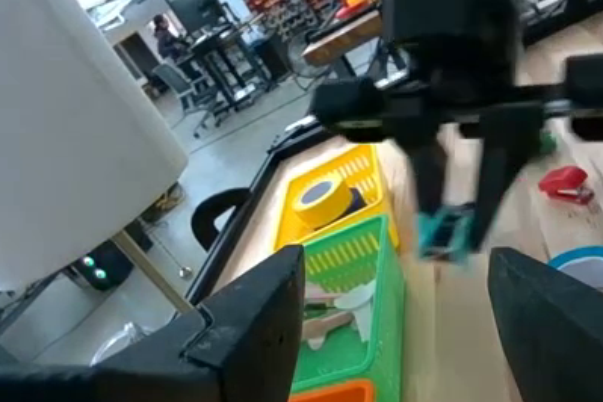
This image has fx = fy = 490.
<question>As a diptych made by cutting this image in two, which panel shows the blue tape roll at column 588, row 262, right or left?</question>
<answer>right</answer>
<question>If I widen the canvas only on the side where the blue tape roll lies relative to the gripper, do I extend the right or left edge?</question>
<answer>right</answer>
